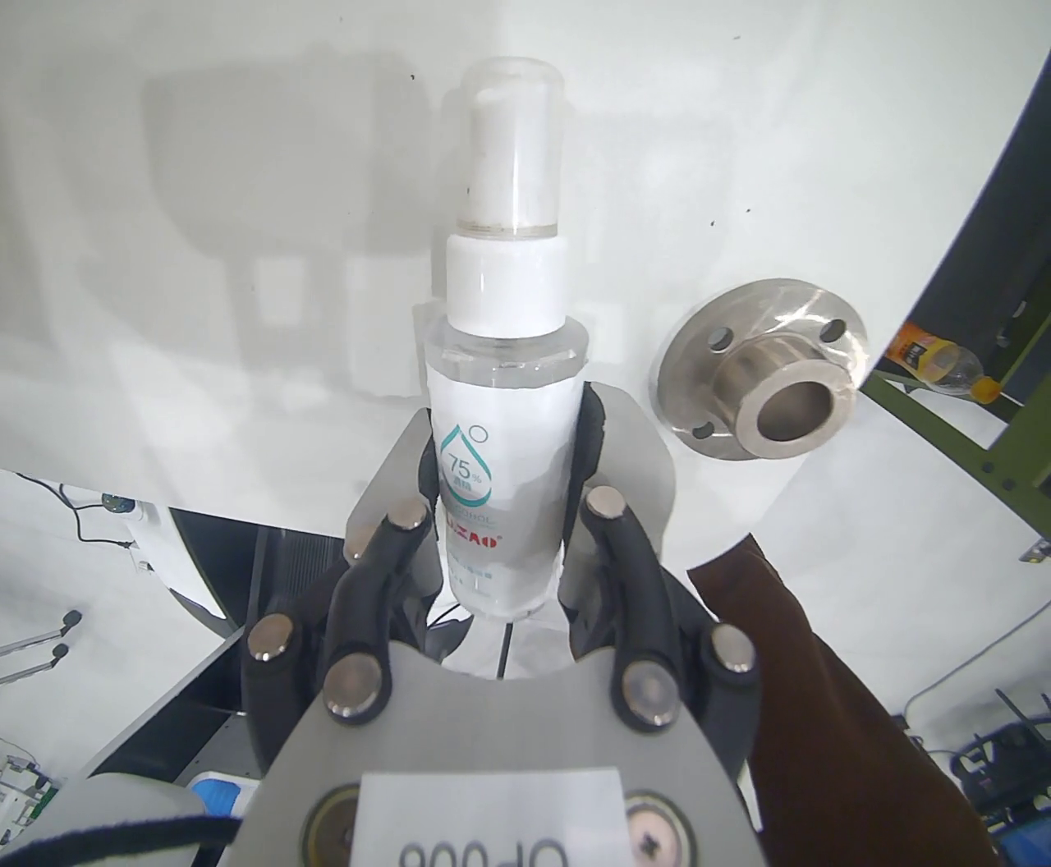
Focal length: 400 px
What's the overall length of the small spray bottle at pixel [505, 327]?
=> 144 millimetres
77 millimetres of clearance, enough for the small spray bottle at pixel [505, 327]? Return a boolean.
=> true
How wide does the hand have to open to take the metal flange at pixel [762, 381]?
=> 64 millimetres
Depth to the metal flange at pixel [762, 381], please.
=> 92 millimetres
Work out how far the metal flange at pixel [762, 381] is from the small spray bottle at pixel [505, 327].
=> 63 millimetres
